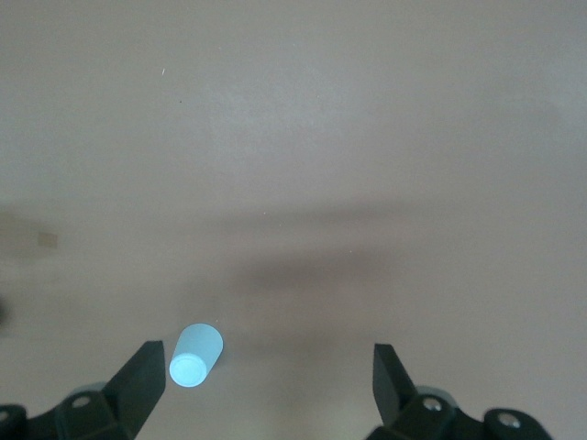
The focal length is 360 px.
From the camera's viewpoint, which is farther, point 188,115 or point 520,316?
point 520,316

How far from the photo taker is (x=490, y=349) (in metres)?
0.629

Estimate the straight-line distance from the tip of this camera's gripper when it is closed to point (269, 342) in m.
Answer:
0.477

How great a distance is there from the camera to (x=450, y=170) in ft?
1.862

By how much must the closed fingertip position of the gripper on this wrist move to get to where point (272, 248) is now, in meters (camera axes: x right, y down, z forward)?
(-0.027, -0.015, 0.420)

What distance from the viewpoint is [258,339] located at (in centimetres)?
61.4

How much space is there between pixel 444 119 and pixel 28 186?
66.2cm

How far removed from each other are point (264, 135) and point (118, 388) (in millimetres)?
472

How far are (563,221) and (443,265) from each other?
21.2 cm

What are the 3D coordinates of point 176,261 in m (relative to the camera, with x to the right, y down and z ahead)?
(-0.196, 0.066, 0.584)

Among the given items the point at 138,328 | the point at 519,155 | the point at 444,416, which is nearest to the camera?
the point at 444,416

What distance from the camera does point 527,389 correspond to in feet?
2.117

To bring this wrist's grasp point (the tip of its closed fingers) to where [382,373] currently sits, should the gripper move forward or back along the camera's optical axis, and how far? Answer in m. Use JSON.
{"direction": "back", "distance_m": 0.034}

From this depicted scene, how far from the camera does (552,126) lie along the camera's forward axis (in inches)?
21.99

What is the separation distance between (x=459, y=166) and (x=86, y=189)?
23.39 inches

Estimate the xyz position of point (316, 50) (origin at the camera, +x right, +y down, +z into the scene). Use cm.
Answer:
(3.2, -25.5, 52.9)

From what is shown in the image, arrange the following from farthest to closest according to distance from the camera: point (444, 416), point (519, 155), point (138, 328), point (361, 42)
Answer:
point (138, 328)
point (519, 155)
point (361, 42)
point (444, 416)

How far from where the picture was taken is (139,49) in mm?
522

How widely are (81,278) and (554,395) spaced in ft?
2.843

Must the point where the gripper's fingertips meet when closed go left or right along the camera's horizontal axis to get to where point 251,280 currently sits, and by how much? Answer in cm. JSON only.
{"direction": "left", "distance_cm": 6.3}

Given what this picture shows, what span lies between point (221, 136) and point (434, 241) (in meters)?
0.385

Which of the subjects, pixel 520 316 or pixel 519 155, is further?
pixel 520 316

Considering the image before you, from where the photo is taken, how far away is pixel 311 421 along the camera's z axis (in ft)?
2.123

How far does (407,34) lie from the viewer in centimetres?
52.8

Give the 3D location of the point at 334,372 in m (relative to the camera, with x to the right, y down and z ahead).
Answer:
(0.069, 0.269, 0.629)

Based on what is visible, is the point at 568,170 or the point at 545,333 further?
the point at 545,333

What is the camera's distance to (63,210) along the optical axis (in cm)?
56.4
